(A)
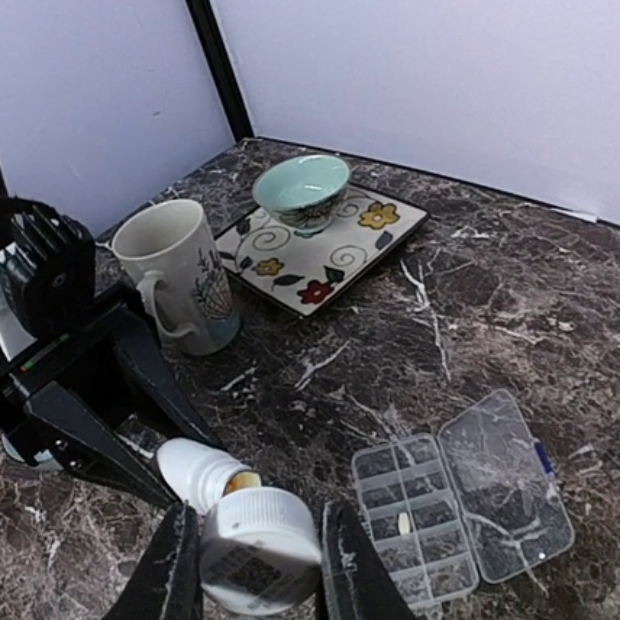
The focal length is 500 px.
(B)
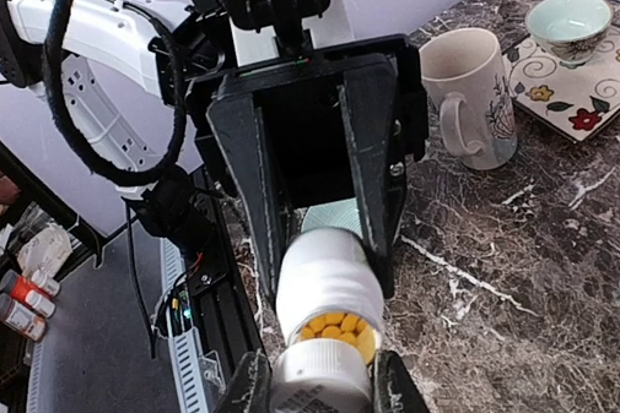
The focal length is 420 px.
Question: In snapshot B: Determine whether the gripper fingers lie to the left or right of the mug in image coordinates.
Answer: Left.

